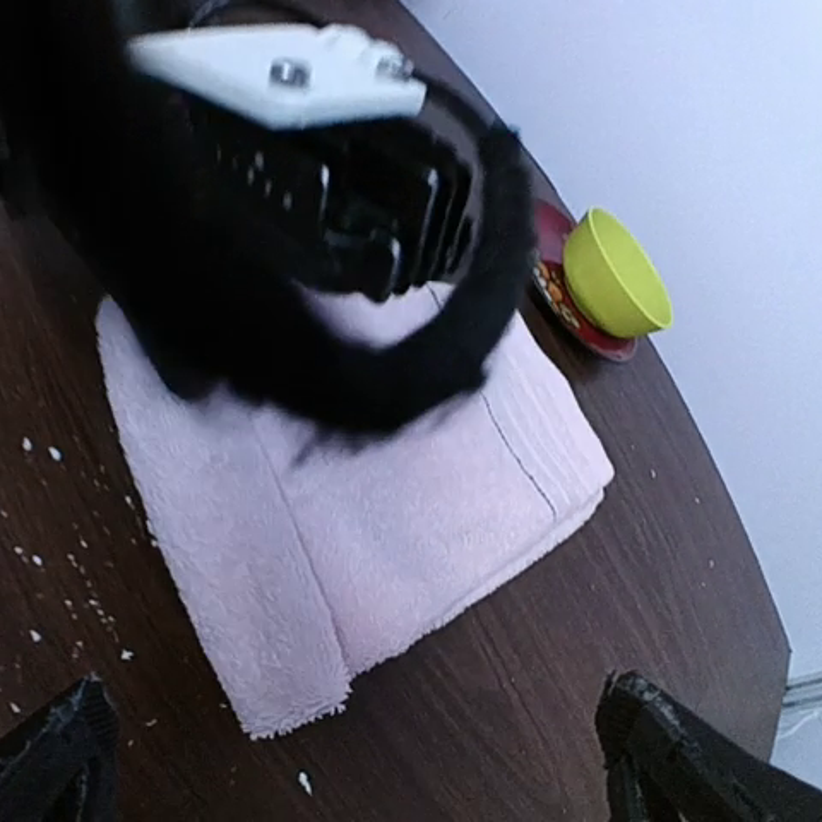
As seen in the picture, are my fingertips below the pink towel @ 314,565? Yes.
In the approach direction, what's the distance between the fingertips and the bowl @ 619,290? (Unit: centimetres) Around 31.7 centimetres to go.
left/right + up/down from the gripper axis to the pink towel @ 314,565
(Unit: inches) Shift 0.6 inches left and 1.5 inches down.
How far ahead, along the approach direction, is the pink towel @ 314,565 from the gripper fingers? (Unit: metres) About 0.092 metres, forward only.
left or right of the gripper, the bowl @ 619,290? I'm going with right.
